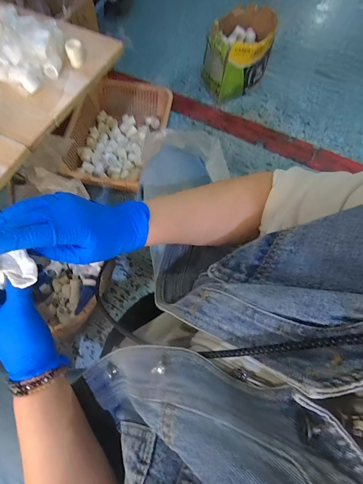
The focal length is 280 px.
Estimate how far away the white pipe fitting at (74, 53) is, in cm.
60.1
